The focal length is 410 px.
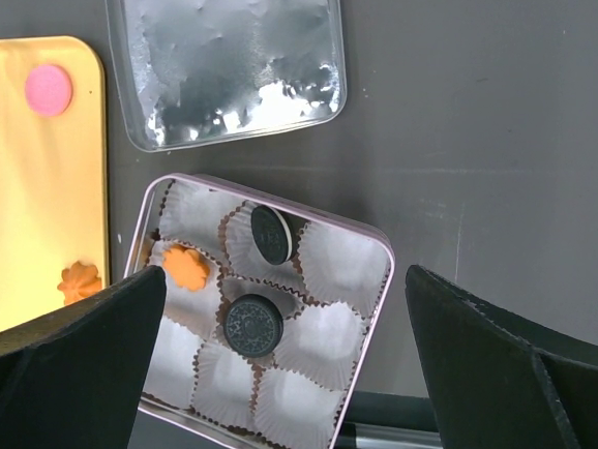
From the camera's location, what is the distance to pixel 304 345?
32.7 cm

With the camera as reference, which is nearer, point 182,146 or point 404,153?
point 404,153

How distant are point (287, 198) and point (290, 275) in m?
0.064

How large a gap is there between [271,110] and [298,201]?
75 mm

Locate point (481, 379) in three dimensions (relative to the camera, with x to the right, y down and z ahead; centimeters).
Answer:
(4.2, 3.5, 9.3)

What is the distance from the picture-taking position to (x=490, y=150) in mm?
296

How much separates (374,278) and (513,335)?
0.220m

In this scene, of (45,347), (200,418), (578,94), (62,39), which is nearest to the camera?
(45,347)

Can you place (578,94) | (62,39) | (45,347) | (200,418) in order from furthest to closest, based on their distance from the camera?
1. (62,39)
2. (200,418)
3. (578,94)
4. (45,347)

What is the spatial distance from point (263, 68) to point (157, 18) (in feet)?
0.334

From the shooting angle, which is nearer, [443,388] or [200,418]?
[443,388]

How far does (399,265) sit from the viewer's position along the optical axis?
31.7 centimetres

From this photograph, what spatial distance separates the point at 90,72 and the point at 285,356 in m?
0.289

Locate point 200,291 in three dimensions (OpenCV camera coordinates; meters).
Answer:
(-0.082, 0.055, 0.337)

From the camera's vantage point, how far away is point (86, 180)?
0.355m

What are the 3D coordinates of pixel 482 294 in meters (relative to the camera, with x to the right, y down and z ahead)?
(0.139, 0.053, 0.308)

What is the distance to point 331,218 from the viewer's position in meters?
0.284

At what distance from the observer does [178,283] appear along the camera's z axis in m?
0.335

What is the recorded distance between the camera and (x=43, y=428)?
0.248 feet

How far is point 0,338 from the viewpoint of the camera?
0.081 m

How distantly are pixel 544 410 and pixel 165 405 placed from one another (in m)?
0.310

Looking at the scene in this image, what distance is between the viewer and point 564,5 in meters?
0.277
